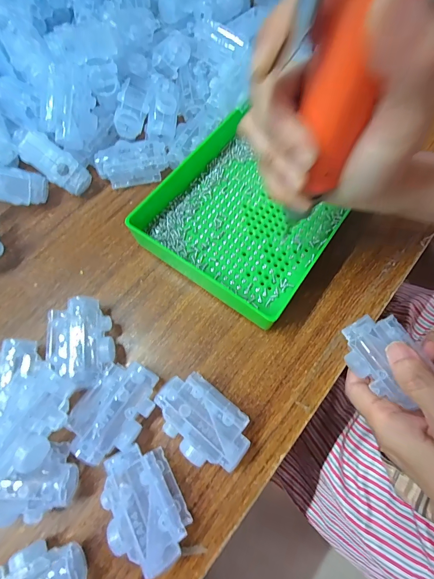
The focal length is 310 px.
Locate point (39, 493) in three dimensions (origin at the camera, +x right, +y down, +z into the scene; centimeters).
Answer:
(-11.1, 12.8, 19.2)

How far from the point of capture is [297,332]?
0.840 feet

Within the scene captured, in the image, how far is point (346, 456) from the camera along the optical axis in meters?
0.324

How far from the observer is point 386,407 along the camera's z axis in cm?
20.7

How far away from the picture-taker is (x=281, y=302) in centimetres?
25.2

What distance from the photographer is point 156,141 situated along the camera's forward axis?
0.310 metres

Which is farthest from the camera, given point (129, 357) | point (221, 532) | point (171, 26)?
point (171, 26)

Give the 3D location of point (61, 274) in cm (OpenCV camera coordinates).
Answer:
(-14.2, -1.3, 27.9)

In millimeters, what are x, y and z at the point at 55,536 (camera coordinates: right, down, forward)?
(-108, 164, 204)

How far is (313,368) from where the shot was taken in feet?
0.803

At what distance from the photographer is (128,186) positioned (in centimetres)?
31.3

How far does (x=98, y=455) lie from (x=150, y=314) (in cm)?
10.9

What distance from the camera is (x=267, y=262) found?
268 millimetres

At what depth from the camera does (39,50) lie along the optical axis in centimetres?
28.6

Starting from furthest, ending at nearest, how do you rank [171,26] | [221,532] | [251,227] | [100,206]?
[171,26]
[100,206]
[251,227]
[221,532]

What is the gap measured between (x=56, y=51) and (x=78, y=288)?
0.747ft

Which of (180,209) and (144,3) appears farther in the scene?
(144,3)

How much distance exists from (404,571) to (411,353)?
0.714 ft

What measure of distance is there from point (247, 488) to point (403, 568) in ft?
0.627

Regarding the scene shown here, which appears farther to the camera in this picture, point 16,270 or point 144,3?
point 144,3

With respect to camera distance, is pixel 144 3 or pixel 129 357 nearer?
pixel 129 357

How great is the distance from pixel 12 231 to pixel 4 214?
0.075 ft

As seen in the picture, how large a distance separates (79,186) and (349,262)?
0.886 ft
